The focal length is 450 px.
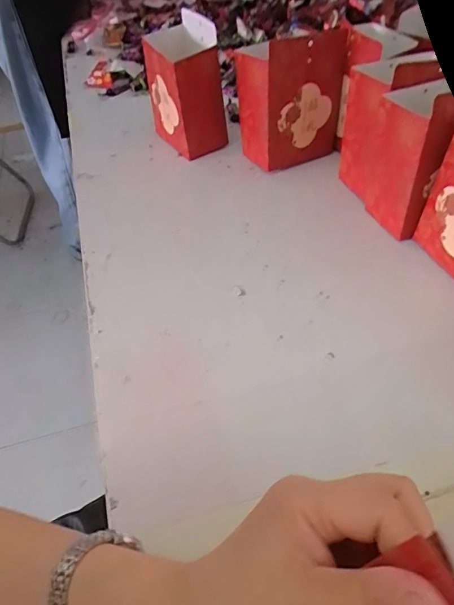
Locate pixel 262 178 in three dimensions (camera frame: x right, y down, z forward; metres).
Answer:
(0.044, -0.154, 0.550)

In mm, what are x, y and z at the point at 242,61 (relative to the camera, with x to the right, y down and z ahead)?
(17, -272, 502)

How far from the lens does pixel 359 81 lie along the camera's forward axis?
0.451 metres

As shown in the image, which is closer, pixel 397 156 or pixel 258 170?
pixel 397 156

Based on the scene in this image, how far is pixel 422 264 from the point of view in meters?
0.439

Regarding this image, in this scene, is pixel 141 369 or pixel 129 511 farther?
pixel 141 369

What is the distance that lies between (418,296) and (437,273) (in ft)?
0.118

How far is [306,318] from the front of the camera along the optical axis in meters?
0.407

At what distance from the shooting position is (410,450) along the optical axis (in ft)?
1.047

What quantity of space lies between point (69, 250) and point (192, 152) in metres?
1.000

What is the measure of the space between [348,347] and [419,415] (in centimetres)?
7.7

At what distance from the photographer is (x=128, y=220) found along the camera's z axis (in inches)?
20.20

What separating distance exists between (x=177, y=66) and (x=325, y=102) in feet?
0.579

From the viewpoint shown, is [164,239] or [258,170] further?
[258,170]

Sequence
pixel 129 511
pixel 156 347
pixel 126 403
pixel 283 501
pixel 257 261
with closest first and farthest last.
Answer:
pixel 283 501
pixel 129 511
pixel 126 403
pixel 156 347
pixel 257 261

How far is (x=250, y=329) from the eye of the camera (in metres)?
0.402

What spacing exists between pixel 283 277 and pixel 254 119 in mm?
217

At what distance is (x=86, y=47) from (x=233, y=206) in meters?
0.555

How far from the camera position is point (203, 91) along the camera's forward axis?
52.5 cm

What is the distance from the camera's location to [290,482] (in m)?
0.196

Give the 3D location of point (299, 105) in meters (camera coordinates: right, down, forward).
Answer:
(0.084, -0.228, 0.515)

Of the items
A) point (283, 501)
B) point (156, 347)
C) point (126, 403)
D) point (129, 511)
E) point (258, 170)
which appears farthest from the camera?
point (258, 170)

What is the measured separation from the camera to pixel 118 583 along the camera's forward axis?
0.213 m
